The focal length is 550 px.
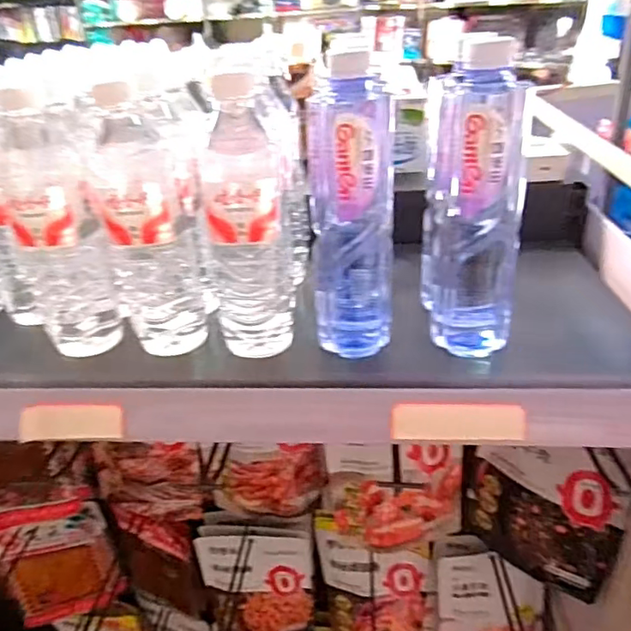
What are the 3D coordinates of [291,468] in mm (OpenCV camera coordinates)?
(-33, 210, 746)

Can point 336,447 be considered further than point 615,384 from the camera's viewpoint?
Yes

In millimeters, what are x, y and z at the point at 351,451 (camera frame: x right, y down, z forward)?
(44, 169, 680)

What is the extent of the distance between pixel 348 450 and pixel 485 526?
21.3cm

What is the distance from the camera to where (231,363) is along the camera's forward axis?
48.3cm

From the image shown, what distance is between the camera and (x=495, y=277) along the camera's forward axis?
1.426 ft

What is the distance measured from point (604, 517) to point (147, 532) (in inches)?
26.14

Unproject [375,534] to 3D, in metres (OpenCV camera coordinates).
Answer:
(0.078, 0.288, 0.718)

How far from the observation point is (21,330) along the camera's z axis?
54.4 cm

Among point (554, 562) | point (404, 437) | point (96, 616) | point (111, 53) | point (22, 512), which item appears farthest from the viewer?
point (96, 616)

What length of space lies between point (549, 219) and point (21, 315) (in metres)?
0.599

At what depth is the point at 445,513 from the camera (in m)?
0.728

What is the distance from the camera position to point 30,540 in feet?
2.847

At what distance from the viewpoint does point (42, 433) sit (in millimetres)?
426

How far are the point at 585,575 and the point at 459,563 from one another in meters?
0.194

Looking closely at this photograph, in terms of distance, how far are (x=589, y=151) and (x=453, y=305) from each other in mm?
312

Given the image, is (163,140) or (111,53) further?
(111,53)

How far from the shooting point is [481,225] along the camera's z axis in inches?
16.39

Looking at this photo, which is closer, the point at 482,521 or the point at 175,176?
the point at 175,176

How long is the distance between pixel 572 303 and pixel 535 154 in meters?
0.193

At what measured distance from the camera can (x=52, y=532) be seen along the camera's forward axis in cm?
89.2

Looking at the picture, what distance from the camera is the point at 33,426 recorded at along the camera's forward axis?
429 millimetres

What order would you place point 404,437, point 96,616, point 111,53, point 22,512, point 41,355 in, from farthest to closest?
1. point 96,616
2. point 111,53
3. point 22,512
4. point 41,355
5. point 404,437
